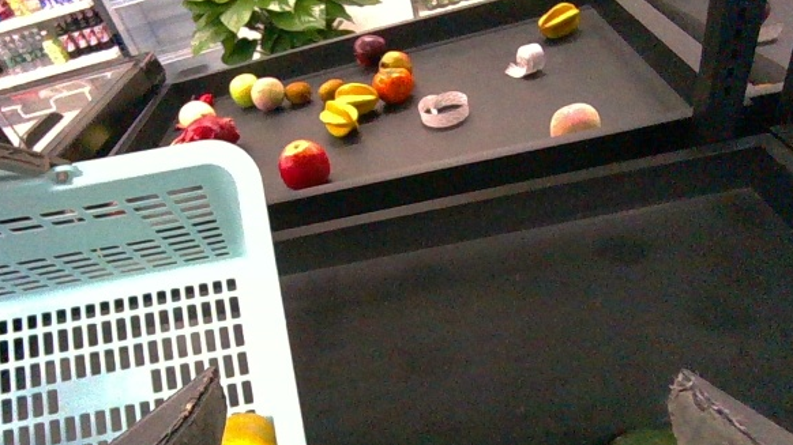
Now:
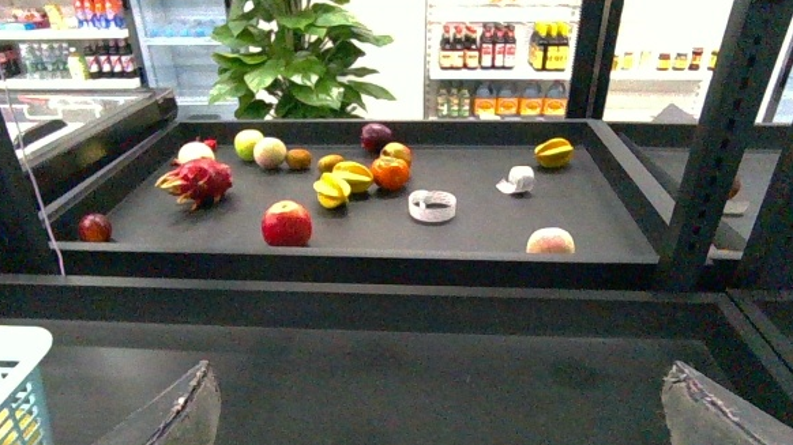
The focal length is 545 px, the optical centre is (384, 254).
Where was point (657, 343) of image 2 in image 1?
[705, 200]
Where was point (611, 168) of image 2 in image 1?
[623, 22]
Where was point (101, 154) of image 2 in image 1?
[105, 137]
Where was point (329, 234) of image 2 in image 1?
[347, 164]
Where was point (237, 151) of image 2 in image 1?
[235, 100]
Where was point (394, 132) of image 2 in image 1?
[387, 40]
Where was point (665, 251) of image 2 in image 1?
[698, 101]
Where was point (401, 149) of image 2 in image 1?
[398, 56]
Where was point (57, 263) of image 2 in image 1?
hidden
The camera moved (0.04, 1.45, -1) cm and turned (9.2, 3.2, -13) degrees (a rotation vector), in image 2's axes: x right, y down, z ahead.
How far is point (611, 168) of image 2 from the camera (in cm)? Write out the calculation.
In image 1: (623, 22)
Lens distortion: small
With the camera's turn undone = (623, 22) rotated by (-9.2, -3.2, 13) degrees = (611, 174)
Disparity in y = 174 - 168 = 6 px, too small to triangulate
Depth by eye ≈ 129.4 cm
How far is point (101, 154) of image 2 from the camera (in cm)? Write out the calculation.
In image 1: (105, 137)
Lens distortion: small
With the camera's turn undone = (105, 137) rotated by (-9.2, -3.2, 13) degrees = (99, 161)
Disparity in y = 161 - 154 = 7 px, too small to triangulate
Depth by eye ≈ 129.9 cm
